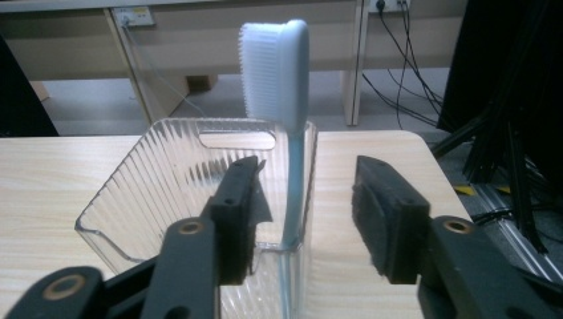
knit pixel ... not in this picture
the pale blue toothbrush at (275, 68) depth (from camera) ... 0.09 m
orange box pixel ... not visible
